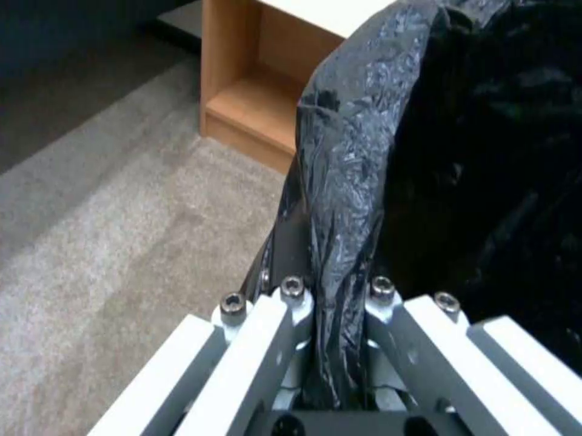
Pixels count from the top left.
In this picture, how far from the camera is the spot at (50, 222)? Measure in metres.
0.509 m
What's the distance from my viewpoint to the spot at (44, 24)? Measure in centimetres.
43.1 cm
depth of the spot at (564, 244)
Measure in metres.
0.188 m
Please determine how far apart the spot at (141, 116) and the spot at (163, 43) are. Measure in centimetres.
38.1 cm
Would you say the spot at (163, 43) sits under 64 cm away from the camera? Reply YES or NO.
NO
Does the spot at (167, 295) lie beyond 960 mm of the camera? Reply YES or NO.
NO
